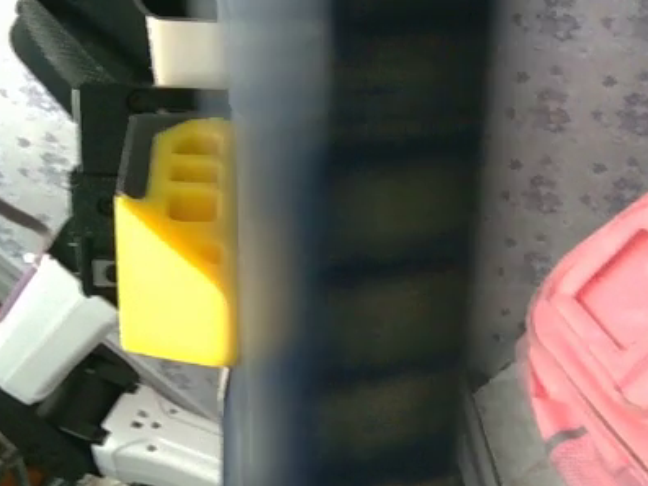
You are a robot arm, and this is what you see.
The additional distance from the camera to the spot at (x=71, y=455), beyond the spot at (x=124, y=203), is 33.0 centimetres.
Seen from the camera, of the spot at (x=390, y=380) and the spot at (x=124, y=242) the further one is the spot at (x=124, y=242).
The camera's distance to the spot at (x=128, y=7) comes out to 22.8 centimetres.
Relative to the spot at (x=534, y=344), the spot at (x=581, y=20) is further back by 12.2 centimetres.
